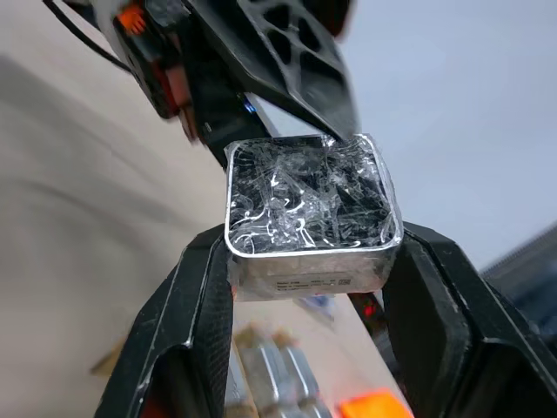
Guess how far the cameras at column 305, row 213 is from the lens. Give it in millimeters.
88 millimeters
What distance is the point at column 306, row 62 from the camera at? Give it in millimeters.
92 millimeters
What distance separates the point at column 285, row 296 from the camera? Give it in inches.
3.8 inches
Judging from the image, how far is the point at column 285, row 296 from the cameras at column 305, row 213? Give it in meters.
0.025 meters
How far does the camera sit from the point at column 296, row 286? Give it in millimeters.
91 millimeters
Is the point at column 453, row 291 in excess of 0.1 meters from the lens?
no
